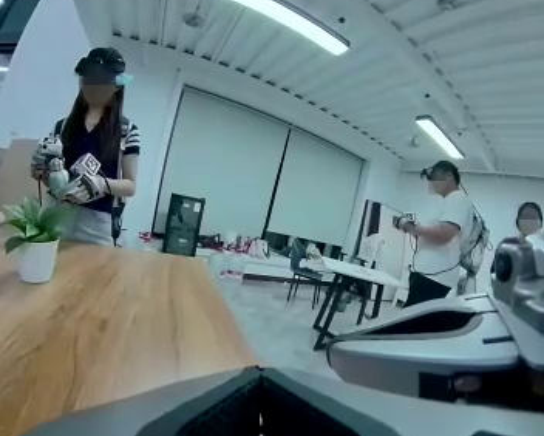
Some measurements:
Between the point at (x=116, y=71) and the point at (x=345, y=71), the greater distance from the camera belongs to the point at (x=345, y=71).
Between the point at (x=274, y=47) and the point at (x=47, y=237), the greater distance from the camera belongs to the point at (x=274, y=47).
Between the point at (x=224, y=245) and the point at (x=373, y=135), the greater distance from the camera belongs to the point at (x=373, y=135).
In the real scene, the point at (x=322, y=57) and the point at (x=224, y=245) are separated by 9.1 ft, point to point.
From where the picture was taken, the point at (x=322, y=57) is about 8.2 ft away.
